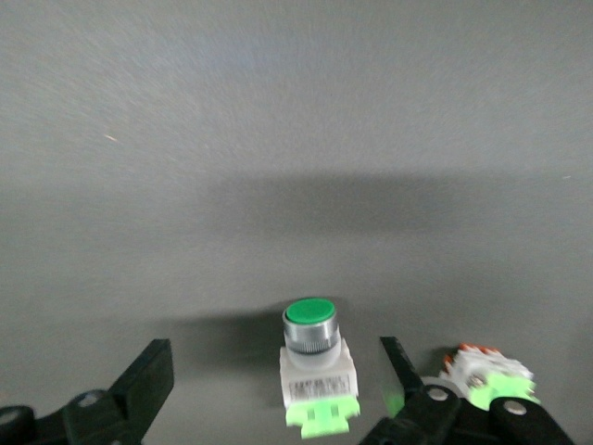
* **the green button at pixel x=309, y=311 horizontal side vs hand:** Right.
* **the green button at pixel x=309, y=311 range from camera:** 18 centimeters.
